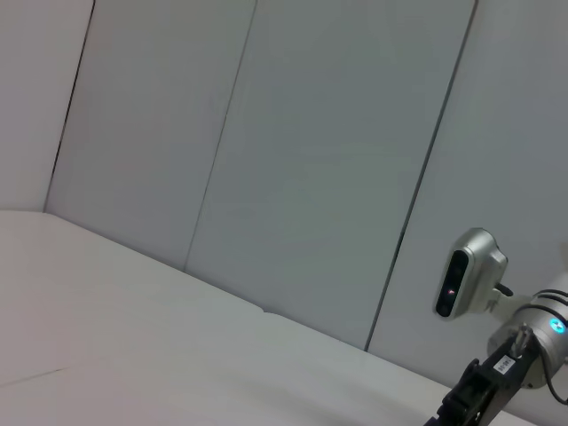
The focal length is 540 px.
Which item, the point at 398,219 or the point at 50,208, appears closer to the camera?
the point at 398,219

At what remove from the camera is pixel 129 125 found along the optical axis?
42.19 inches

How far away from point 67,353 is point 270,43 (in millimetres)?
617

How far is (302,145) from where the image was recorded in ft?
3.018

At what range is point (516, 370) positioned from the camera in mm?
461

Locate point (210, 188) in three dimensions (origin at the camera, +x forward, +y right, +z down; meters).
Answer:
(0.998, -0.124, -0.052)

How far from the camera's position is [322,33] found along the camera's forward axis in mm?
905

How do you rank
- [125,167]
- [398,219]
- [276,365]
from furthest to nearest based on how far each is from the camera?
[125,167] > [398,219] > [276,365]

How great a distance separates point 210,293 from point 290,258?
6.00 inches

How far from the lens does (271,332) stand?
2.723 ft

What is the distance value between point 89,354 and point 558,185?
2.121ft

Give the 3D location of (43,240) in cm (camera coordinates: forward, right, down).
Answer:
(95.9, -41.2, 4.3)

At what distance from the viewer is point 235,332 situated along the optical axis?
2.573ft

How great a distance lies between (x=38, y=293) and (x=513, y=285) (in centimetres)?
65.5

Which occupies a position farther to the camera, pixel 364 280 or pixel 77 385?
pixel 364 280

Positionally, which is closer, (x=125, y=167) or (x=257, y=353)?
(x=257, y=353)

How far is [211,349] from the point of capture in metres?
0.698

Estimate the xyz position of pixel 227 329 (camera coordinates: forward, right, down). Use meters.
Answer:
(0.787, -0.073, 0.165)

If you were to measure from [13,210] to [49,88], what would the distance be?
0.254 m

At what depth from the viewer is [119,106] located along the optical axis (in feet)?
3.547

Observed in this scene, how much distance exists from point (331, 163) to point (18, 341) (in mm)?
533

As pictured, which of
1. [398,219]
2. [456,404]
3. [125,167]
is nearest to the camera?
[456,404]

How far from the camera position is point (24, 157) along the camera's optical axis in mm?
1074
